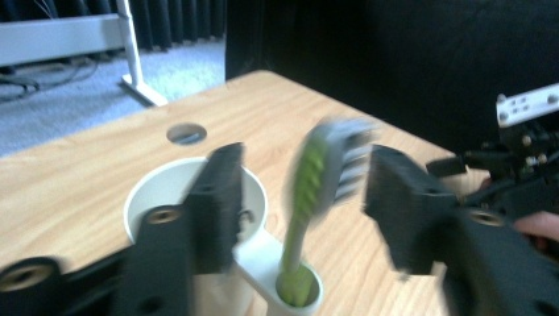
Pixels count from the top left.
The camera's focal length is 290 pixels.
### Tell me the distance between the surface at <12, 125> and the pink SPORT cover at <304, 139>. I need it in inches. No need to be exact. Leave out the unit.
Not in frame

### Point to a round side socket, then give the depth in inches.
<298, 287>, 5 in

